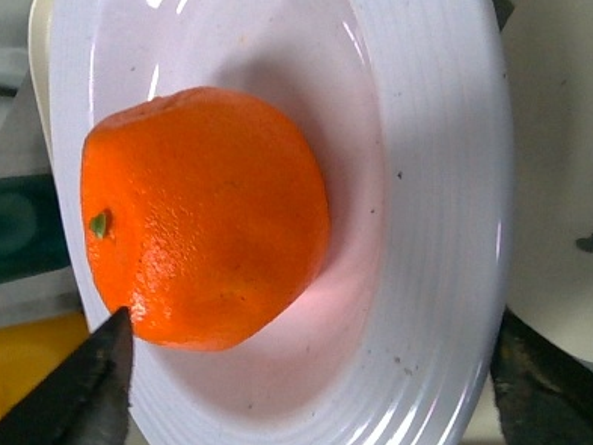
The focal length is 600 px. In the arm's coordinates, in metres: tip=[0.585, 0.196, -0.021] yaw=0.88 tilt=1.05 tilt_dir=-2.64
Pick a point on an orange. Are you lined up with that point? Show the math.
Orange: pixel (205, 202)
Where the gripper would land if it went straight down: (403, 295)
Offset right in the image ≈ -0.047 m
Offset up in the image ≈ 0.010 m
Image right, in the arm's axes = (cos(yaw), sin(yaw)) = (cos(0.88), sin(0.88)) = (0.637, 0.771)
Image up, in the arm's axes = (-sin(yaw), cos(yaw)) = (-0.771, 0.637)
Move = offset right · image right + offset up · image up = -0.047 · (0.637, 0.771) + 0.010 · (-0.771, 0.637) = (-0.038, -0.030) m
New position = tip + move = (0.585, 0.196) + (-0.038, -0.030) = (0.547, 0.166) m
Distance to move = √((-0.038)² + (-0.030)²) = 0.048 m
Lined up (within 0.02 m)? 0.048 ≥ 0.02, so no
